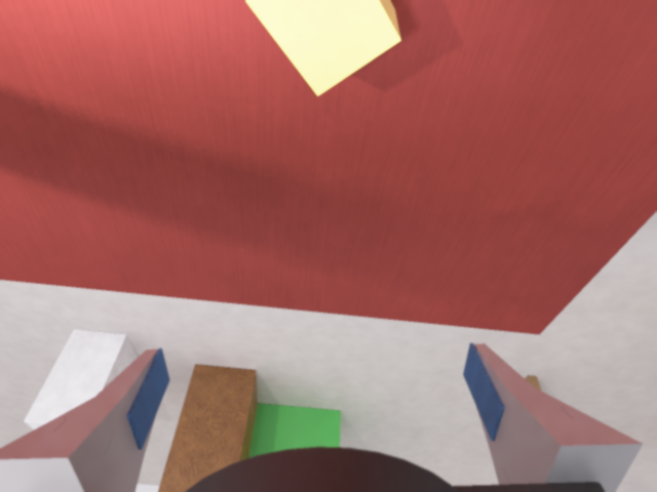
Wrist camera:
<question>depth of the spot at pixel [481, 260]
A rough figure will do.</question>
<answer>33 centimeters</answer>
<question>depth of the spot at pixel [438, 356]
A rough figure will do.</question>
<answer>182 centimeters</answer>
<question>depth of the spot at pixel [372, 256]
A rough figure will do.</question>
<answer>34 centimeters</answer>
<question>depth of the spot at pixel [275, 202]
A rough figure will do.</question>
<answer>30 centimeters</answer>
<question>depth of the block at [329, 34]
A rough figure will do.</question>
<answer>17 centimeters</answer>
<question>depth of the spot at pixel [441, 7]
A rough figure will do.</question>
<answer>20 centimeters</answer>
